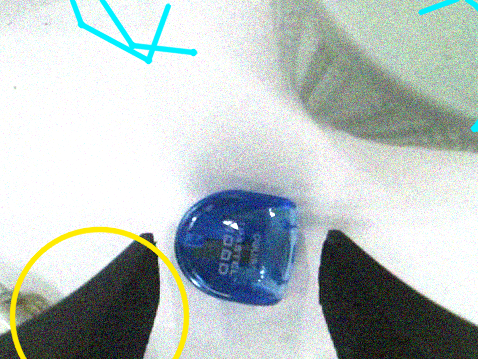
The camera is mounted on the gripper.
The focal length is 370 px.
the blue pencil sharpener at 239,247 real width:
4.1 cm.
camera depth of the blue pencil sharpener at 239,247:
12.0 cm.
